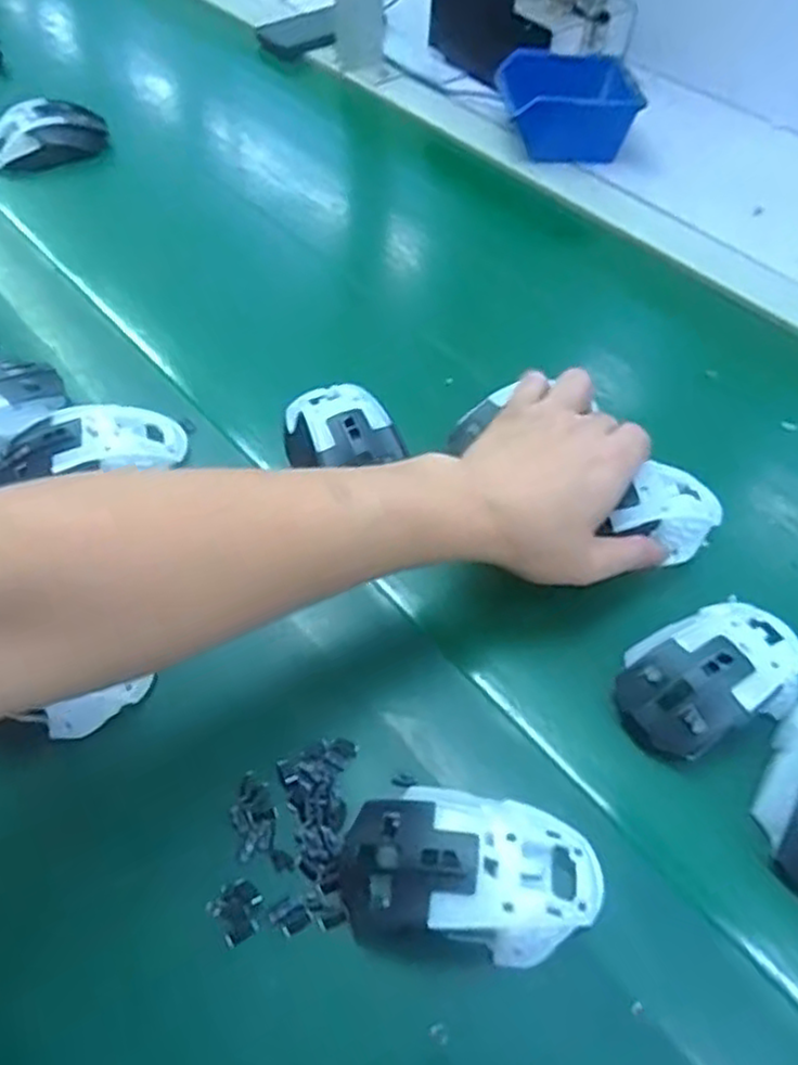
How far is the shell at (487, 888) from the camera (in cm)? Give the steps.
Opposite edges: (339, 862), (604, 893)
Real size ≈ 12.1 cm
Apparent size = √((604 - 339)² + (893 - 862)²) = 267 px
Focal length ≈ 770 px
Distance = focal length · real size / apparent size = 770 · 12.1 / 267 = 34.9 cm
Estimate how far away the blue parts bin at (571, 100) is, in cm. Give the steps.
Opposite edges: (504, 102), (647, 102)
Real size ≈ 13.7 cm
Apparent size = 647 - 504 = 143 px
Distance = focal length · real size / apparent size = 770 · 13.7 / 143 = 73.8 cm
